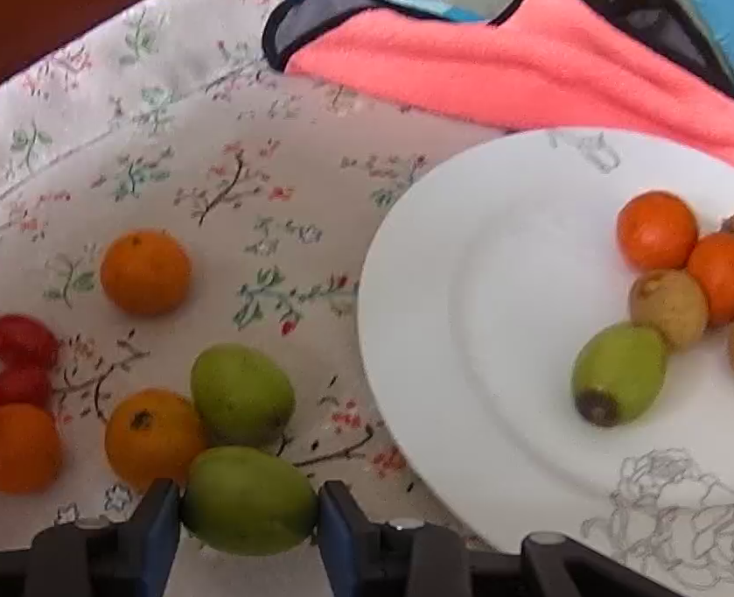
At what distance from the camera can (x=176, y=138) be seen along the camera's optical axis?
0.317 meters

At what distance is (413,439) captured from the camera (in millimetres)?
180

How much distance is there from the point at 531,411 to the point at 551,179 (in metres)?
0.109

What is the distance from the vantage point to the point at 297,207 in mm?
270

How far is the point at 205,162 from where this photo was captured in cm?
29.7

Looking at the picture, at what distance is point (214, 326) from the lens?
22.8 cm

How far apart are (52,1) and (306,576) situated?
334 millimetres

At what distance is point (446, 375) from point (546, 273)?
62 mm

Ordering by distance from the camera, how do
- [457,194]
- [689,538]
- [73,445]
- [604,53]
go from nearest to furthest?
[689,538] < [73,445] < [457,194] < [604,53]

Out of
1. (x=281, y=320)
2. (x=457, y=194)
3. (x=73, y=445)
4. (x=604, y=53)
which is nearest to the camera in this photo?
(x=73, y=445)

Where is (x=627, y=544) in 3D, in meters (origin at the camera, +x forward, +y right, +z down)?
(0.158, 0.073, 0.064)

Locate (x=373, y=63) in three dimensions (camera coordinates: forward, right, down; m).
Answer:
(0.317, 0.006, -0.119)

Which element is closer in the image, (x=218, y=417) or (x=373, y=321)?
(x=218, y=417)

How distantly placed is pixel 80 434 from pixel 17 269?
0.099m

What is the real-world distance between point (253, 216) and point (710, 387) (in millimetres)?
189

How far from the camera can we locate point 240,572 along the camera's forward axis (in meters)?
0.169

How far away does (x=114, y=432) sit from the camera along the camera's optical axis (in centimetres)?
17.6

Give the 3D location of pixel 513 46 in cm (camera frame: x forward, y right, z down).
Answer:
(29.4, 7.4, -12.0)

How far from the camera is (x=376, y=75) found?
0.319 meters

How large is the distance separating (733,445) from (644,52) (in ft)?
0.618

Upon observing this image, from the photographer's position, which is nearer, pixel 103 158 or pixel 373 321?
pixel 373 321

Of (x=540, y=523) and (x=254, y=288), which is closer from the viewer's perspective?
(x=540, y=523)

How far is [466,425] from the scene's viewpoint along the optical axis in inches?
7.37
